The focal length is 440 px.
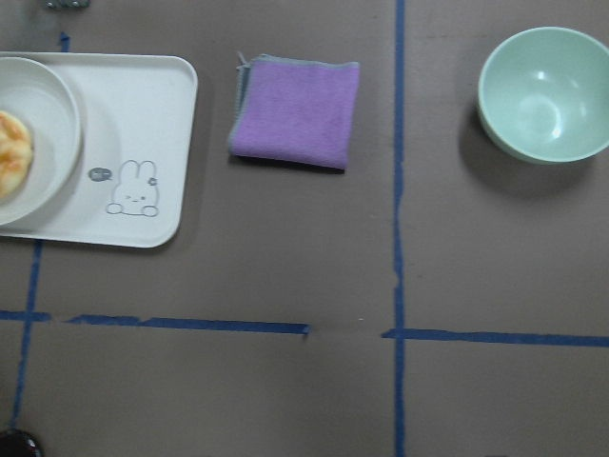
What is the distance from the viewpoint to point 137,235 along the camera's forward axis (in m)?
0.477

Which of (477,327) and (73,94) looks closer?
(477,327)

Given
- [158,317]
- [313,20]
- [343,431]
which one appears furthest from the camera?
[313,20]

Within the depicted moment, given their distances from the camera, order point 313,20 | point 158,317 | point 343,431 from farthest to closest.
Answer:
point 313,20
point 158,317
point 343,431

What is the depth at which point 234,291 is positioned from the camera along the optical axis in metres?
0.458

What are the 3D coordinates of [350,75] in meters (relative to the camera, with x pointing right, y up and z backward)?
(0.048, 0.162, -0.472)

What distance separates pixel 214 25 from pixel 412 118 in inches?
10.13

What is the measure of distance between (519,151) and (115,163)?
42.0 cm

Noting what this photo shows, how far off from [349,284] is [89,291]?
0.278 metres

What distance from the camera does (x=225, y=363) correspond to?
44.5 centimetres

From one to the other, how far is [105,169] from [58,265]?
0.381 ft

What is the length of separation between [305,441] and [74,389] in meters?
0.245

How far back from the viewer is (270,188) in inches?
18.69

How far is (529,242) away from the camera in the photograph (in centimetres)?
43.9

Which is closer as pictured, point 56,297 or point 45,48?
point 56,297

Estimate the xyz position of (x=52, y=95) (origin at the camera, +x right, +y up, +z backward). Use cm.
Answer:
(-29.2, 15.2, -50.8)

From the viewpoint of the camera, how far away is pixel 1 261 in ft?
1.606

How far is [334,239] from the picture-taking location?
45.8cm

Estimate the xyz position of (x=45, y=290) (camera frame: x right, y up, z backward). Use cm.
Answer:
(-28.4, -6.9, -47.8)

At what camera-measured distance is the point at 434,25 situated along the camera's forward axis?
491 mm

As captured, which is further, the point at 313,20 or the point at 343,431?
the point at 313,20

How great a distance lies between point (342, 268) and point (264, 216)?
100mm

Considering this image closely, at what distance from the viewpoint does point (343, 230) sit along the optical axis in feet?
1.504
